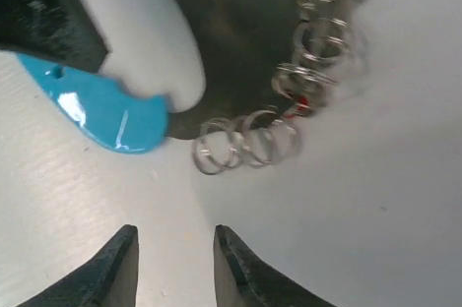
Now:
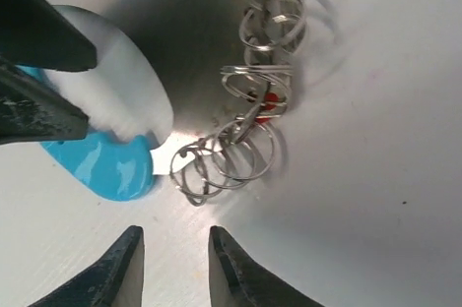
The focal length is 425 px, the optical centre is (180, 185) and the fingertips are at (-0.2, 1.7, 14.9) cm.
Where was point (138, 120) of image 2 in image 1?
[158, 79]
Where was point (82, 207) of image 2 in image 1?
[65, 147]
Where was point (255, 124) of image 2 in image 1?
[279, 118]
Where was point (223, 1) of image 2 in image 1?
[279, 4]
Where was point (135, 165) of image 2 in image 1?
[144, 122]
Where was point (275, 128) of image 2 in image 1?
[295, 126]
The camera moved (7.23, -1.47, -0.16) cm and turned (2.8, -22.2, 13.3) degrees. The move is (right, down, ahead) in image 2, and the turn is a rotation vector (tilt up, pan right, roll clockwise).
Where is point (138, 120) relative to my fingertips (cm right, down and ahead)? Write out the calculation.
Same point in image 1: (158, 79)
Lens distortion: small
Without the rotation = (158, 79) rotated by (-2.8, 22.2, -13.3) degrees = (303, 85)
Disparity in x = 303 - 138 = 165 px
Pixels from centre = 303 - 180 = 123 px
Depth = (focal length * move right - pixels from centre * move ahead) / disparity = (425 * 7.23 - 123 * (-0.16)) / 165 = (3072.75 - (-19.68)) / 165 = 3092.43 / 165 = 18.7 cm
Right of the camera = (x - centre x) * depth / focal length = (138 - 180) * 18.7 / 425 = -1.8 cm
Down from the camera = (y - centre y) * depth / focal length = (120 - 185) * 18.7 / 425 = -2.9 cm
From the fingertips = (right, down, depth) - fingertips = (-1.8, -2.9, 18.7) - (-0.2, 1.7, 14.9) = (-1.6, -4.6, 3.8) cm
Would the fingertips close on that exact spot? no
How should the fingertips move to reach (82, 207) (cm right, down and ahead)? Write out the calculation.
Same point in image 1: (65, 147)
Lens distortion: small
Without the rotation = (65, 147) rotated by (-2.8, 22.2, -13.3) degrees = (228, 176)
Disparity in x = 228 - 82 = 146 px
Pixels from centre = 228 - 180 = 48 px
Depth = (focal length * move right - pixels from centre * move ahead) / disparity = (425 * 7.23 - 48 * (-0.16)) / 146 = (3072.75 - (-7.68)) / 146 = 3080.43 / 146 = 21.1 cm
Right of the camera = (x - centre x) * depth / focal length = (82 - 180) * 21.1 / 425 = -4.9 cm
Down from the camera = (y - centre y) * depth / focal length = (207 - 185) * 21.1 / 425 = 1.1 cm
From the fingertips = (right, down, depth) - fingertips = (-4.9, 1.1, 21.1) - (-0.2, 1.7, 14.9) = (-4.7, -0.6, 6.2) cm
Would the fingertips close on that exact spot? no
